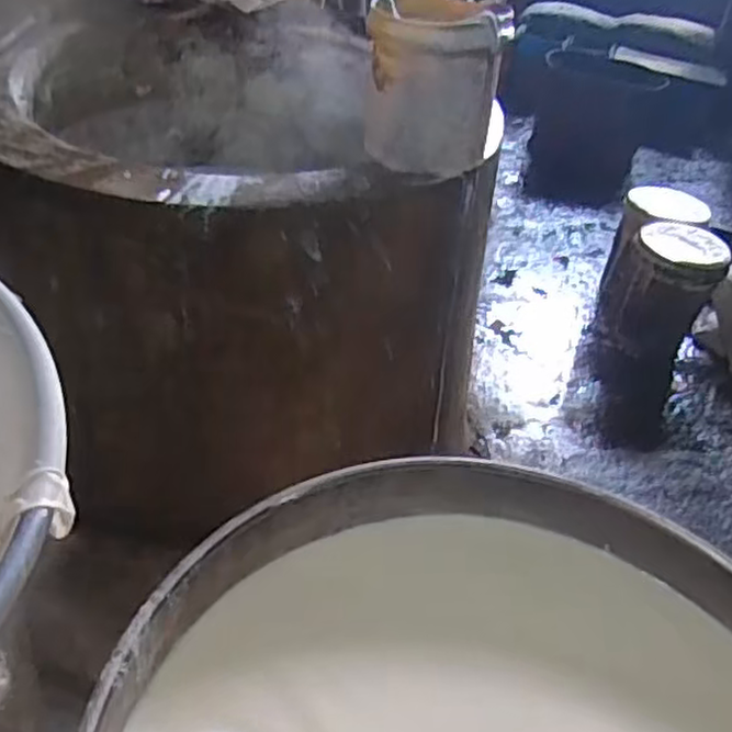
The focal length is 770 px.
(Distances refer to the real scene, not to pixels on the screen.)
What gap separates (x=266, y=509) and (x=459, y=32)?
2.878 feet

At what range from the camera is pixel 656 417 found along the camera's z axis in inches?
98.61

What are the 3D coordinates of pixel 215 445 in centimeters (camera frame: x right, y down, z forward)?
(-28.3, 14.9, 144.6)

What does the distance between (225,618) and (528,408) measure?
1.701 metres

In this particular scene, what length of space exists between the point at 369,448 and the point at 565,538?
683mm

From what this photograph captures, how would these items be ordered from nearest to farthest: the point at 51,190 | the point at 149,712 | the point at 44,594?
the point at 149,712 → the point at 51,190 → the point at 44,594

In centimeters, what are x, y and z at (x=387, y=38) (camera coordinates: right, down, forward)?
(3.7, -55.3, 131.3)

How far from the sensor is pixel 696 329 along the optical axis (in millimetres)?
2736

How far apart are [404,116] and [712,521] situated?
139.1cm

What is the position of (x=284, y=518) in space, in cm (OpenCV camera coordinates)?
(-9.4, 17.6, 88.7)

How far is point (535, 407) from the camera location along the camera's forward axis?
2428mm

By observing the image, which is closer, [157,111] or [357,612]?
[357,612]

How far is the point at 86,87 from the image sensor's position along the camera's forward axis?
2.028 meters

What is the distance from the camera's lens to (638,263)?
2570mm

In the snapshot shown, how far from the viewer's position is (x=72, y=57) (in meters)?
1.948

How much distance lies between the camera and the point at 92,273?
131.6cm

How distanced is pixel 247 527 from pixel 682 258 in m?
2.073

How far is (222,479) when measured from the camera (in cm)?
147.8

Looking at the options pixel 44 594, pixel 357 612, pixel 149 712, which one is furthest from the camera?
pixel 44 594

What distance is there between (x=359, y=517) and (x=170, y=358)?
0.578m

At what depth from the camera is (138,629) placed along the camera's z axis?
72.2 centimetres

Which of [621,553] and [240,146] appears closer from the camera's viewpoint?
[621,553]

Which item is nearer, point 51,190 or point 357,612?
point 357,612
